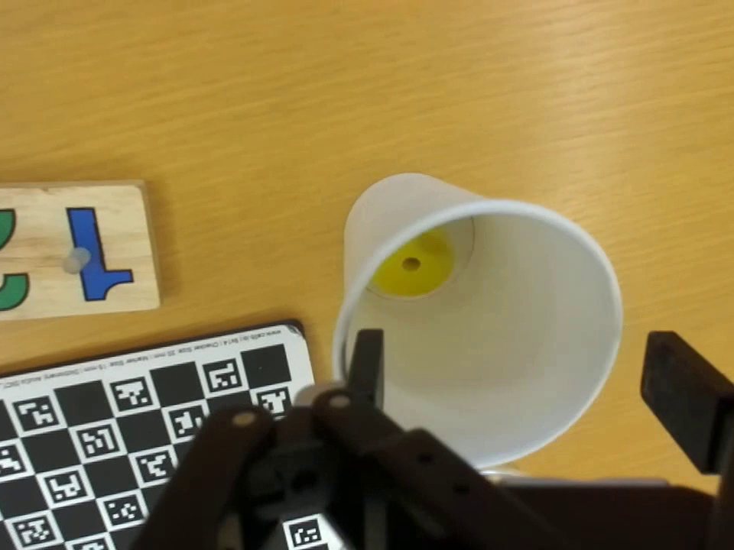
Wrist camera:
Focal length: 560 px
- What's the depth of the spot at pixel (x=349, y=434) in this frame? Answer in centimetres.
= 10.7
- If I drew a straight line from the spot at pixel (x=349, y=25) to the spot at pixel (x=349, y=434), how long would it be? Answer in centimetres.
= 17.4
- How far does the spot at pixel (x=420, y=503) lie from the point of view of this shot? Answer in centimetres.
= 8.3
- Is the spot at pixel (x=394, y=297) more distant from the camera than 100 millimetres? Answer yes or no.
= Yes
